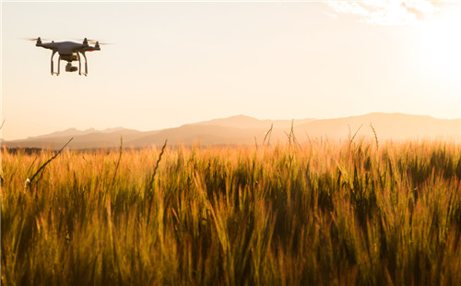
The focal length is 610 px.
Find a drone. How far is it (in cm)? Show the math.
Position in the image: (69, 53)
Edges: (29, 39), (100, 50)
Size in pixels = sqrt((100 - 29)**2 + (50 - 39)**2) = 72 px
True size ~ 34.5 cm
Depth = focal length * true size / size in pixels = 610 * 34.5 / 72 = 292.3 cm
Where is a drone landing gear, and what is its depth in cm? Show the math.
Position in the image: (69, 65)
Edges: (52, 65), (87, 65)
Size in pixels = 87 - 52 = 35 px
True size ~ 16.8 cm
Depth = focal length * true size / size in pixels = 610 * 16.8 / 35 = 292.8 cm
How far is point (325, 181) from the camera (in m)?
1.542
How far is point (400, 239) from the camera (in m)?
1.339
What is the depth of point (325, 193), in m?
1.512
